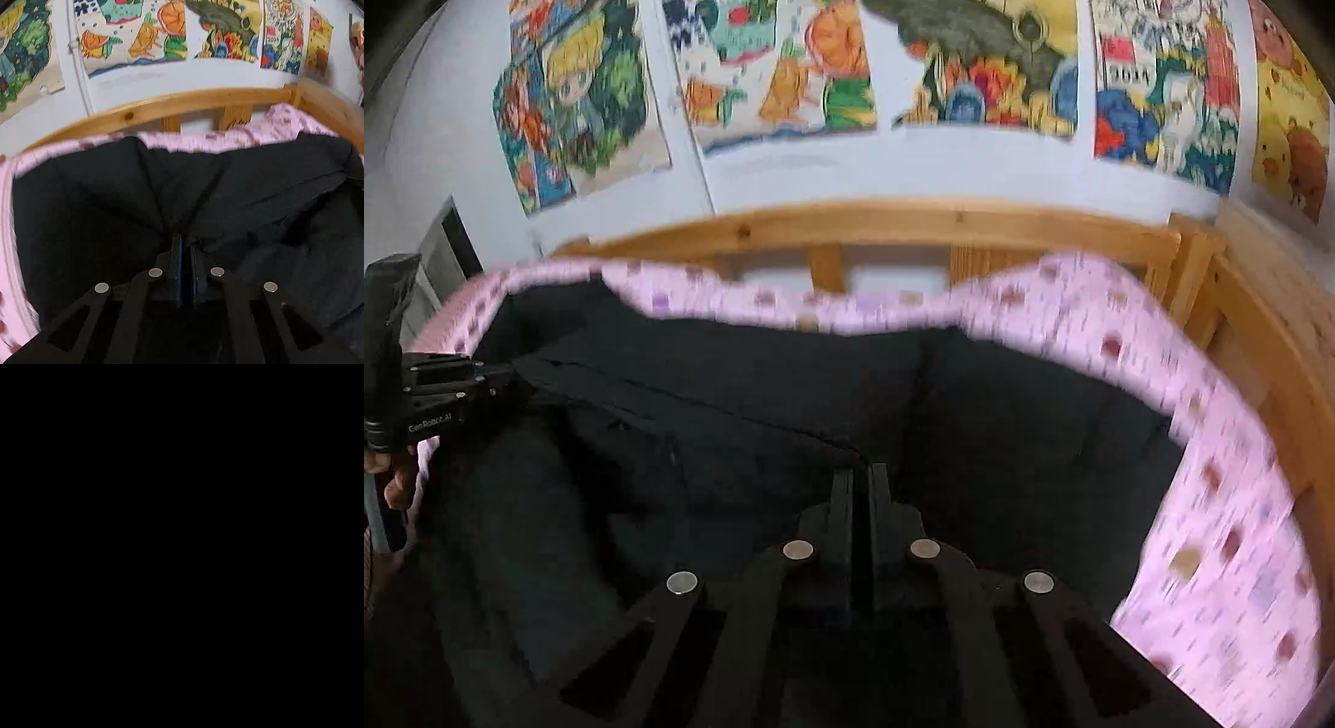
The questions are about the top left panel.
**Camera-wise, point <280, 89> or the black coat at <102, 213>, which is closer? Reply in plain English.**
Looking at point <280, 89> and the black coat at <102, 213>, what sits nearer the lens is the black coat at <102, 213>.

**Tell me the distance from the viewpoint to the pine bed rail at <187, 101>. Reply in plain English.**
The camera sees the pine bed rail at <187, 101> at a depth of 40.6 cm.

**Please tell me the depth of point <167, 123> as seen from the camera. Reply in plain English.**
The camera is separated from point <167, 123> by 43.2 cm.

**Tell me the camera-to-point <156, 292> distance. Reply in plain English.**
Point <156, 292> sits 6.3 cm from the camera.

